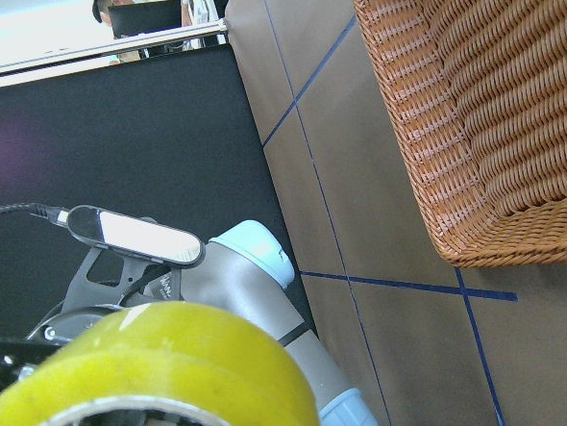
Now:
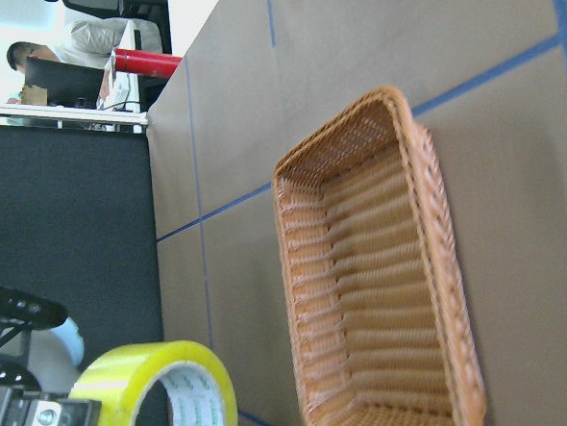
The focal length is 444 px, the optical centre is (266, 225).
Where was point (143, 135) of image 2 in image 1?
[227, 44]
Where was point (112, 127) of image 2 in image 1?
[197, 43]
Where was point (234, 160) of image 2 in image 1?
[313, 14]
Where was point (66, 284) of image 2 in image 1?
[190, 204]
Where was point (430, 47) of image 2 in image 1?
out of view
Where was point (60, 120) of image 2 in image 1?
[146, 50]
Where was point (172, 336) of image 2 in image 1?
[296, 234]
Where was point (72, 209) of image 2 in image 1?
[178, 133]
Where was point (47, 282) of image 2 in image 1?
[173, 205]
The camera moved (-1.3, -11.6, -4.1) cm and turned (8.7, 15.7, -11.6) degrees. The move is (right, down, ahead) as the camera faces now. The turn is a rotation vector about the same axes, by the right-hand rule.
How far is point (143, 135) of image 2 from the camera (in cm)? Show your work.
In image 1: (227, 44)
Lens distortion: small
Corrected for the turn = (227, 44) rotated by (-8.7, -15.7, 11.6) degrees = (136, 95)
Shift in y = 95 - 135 = -40 px
Pixels from centre = 95 - 225 = -130 px
Depth = (focal length · move down - pixels from centre · move ahead) / shift = (444 · (-11.6) - (-130) · (-4.1)) / (-40) = (-5150.4 - 533) / (-40) = -5683.4 / (-40) = 142.1 cm
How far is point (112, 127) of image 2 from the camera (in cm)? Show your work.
In image 1: (197, 43)
Lens distortion: small
Corrected for the turn = (197, 43) rotated by (-8.7, -15.7, 11.6) degrees = (105, 85)
Shift in y = 85 - 127 = -42 px
Pixels from centre = 85 - 225 = -140 px
Depth = (focal length · move down - pixels from centre · move ahead) / shift = (444 · (-11.6) - (-140) · (-4.1)) / (-42) = (-5150.4 - 574) / (-42) = -5724.4 / (-42) = 136.3 cm
